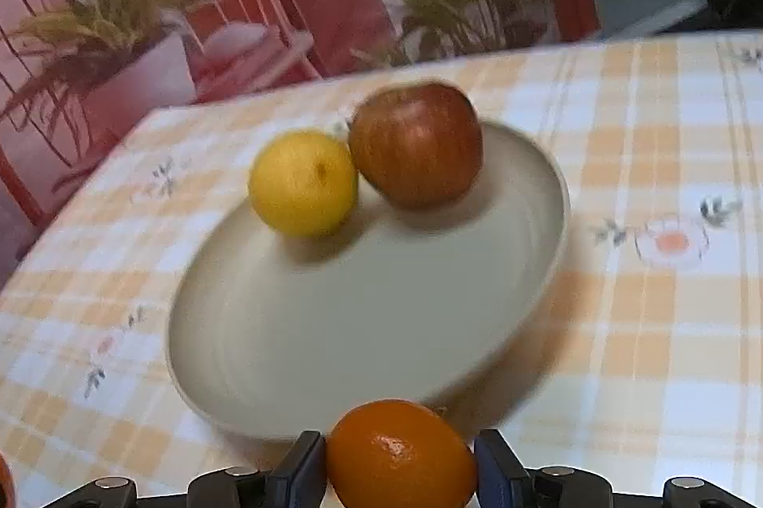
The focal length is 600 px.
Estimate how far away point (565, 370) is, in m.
0.21
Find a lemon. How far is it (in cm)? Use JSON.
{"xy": [301, 189], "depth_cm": 28.1}
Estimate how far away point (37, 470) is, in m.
0.29
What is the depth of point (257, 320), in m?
0.29
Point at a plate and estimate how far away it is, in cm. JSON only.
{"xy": [283, 333], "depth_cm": 27.9}
